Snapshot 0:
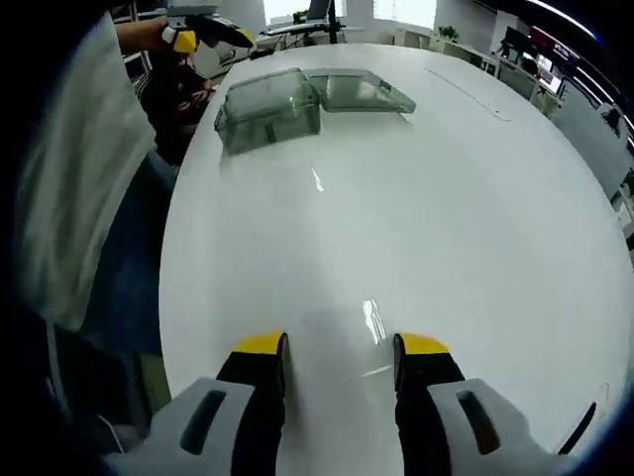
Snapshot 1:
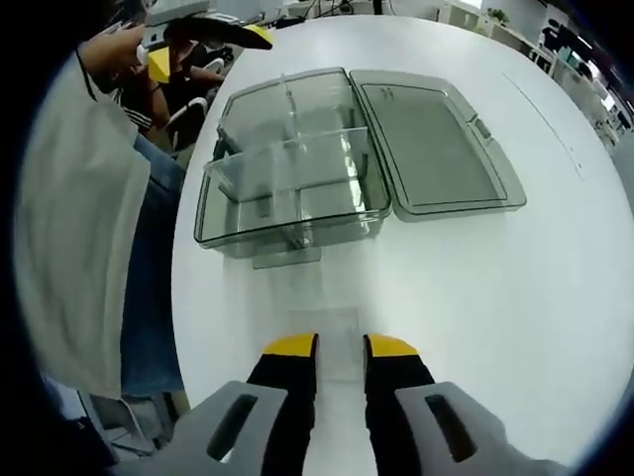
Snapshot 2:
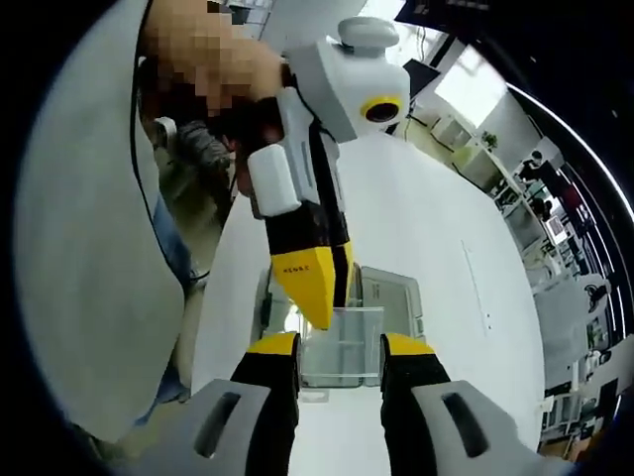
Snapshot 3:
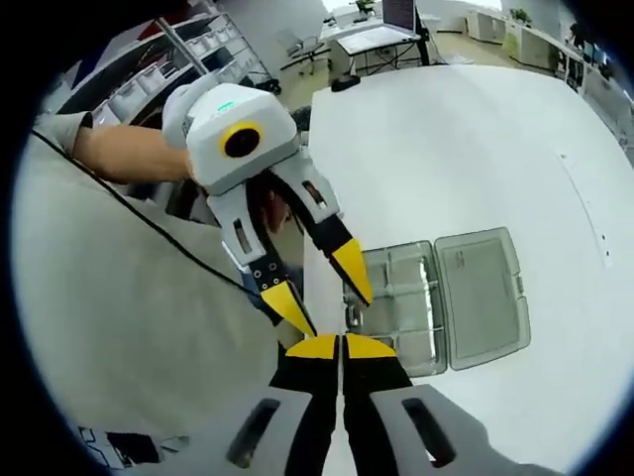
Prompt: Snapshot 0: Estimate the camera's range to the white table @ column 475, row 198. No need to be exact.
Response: 171 millimeters

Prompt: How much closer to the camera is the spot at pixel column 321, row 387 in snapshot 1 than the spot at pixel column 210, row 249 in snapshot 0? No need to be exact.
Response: 38 millimeters

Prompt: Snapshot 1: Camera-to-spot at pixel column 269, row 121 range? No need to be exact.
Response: 198 millimeters

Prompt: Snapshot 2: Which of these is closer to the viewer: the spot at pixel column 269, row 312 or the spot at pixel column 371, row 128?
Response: the spot at pixel column 371, row 128

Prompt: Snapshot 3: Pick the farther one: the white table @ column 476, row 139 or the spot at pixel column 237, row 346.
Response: the white table @ column 476, row 139

